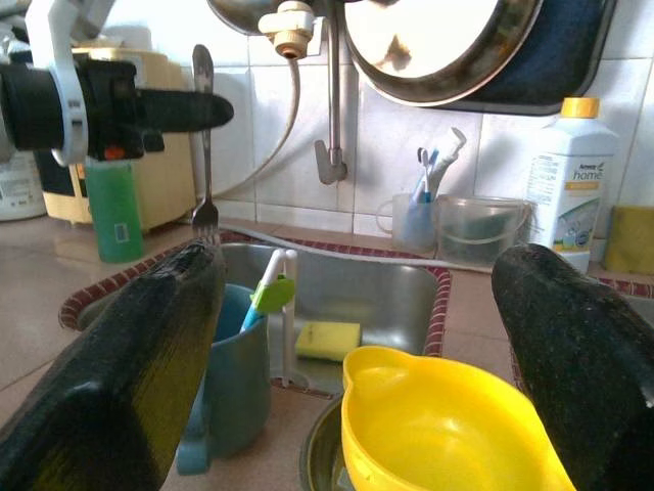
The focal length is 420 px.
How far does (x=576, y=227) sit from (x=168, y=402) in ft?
1.868

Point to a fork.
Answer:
(205, 213)

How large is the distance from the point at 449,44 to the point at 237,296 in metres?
0.417

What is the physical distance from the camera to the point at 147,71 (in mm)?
627

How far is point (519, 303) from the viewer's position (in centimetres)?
8.7

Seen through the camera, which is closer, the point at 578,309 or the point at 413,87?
the point at 578,309

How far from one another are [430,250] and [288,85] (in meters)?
0.358

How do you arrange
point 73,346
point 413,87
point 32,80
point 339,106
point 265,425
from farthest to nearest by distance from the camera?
point 339,106, point 413,87, point 265,425, point 32,80, point 73,346

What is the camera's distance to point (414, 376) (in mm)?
274

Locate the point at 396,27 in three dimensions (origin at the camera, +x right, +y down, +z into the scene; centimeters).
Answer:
(9.3, -28.1, 53.9)

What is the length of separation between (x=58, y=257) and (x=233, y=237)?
259 mm

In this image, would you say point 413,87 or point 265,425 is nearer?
point 265,425

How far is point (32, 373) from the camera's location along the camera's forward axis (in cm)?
34.9

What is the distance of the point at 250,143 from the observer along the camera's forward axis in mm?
741

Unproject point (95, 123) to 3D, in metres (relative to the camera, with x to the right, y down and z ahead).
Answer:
(-0.143, -0.073, 0.255)

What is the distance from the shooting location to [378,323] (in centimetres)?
65.3

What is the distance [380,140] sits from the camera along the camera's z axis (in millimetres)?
662

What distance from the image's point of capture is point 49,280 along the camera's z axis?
528mm
